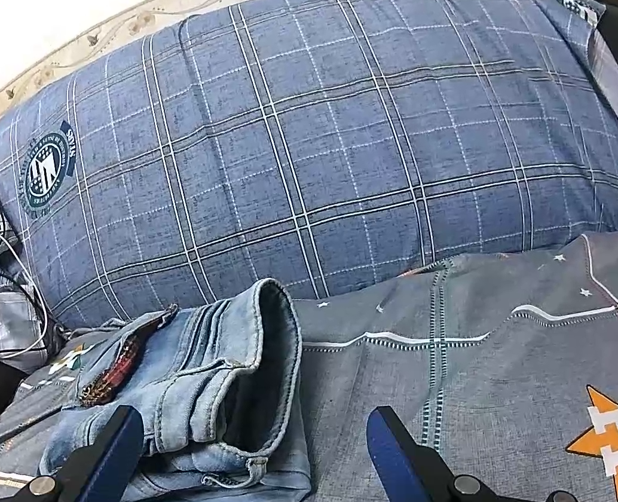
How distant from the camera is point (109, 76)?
1.568ft

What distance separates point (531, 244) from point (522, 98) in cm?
20.6

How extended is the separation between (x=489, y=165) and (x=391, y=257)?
0.185 m

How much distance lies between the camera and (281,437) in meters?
0.195

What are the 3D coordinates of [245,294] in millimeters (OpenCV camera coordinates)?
(-49, 34, 278)

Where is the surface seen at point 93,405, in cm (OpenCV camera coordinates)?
(-15.2, 10.6, 21.1)

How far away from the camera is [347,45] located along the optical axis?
0.448 m

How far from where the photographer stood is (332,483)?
20.1 cm

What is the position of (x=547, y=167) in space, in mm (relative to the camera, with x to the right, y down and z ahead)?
(336, -130, 430)

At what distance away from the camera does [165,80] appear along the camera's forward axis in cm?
46.9

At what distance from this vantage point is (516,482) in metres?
0.169

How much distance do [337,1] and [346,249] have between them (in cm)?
36.7

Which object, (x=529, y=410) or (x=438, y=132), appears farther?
(x=438, y=132)

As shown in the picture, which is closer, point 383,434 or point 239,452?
point 383,434

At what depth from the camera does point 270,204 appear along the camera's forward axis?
1.537 ft

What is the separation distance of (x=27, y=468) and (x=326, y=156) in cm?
50.1

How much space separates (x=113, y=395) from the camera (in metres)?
0.226

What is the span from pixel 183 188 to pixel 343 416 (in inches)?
14.28

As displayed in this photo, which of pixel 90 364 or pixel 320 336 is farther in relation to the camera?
pixel 320 336

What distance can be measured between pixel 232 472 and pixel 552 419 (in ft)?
0.729

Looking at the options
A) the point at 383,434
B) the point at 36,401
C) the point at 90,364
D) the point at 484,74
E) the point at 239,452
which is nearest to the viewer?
the point at 383,434

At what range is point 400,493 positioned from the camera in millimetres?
77

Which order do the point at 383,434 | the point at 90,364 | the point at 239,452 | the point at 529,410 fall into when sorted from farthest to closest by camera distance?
the point at 90,364
the point at 529,410
the point at 239,452
the point at 383,434
